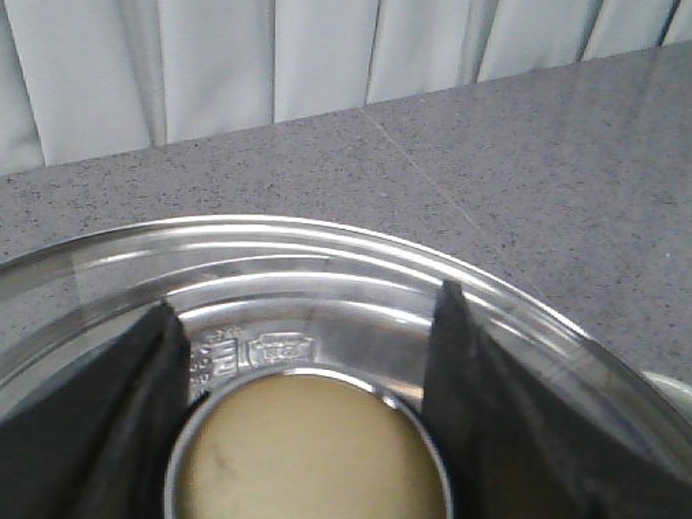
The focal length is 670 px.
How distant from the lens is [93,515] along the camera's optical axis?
0.252ft

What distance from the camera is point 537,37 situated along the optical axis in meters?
0.667

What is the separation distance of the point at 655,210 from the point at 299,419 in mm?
495

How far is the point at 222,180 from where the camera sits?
515mm

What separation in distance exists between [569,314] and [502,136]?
0.214 meters

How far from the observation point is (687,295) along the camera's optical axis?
0.459 meters

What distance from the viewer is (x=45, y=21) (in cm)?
42.8

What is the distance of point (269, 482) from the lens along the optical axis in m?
0.094

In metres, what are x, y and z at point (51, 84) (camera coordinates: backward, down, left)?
(-0.461, -0.123, 0.207)

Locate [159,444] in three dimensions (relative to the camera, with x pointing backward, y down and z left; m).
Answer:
(-0.102, 0.027, 0.028)

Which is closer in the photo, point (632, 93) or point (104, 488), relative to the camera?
point (104, 488)

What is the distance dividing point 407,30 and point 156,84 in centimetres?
22.7

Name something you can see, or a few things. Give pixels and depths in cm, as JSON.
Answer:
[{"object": "lid", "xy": [295, 259], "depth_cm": 20.6}]

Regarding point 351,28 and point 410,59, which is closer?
point 351,28

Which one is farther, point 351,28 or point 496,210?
point 351,28

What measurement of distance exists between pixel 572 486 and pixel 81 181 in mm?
486

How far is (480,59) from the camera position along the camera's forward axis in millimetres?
655

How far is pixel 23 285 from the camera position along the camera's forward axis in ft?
0.586
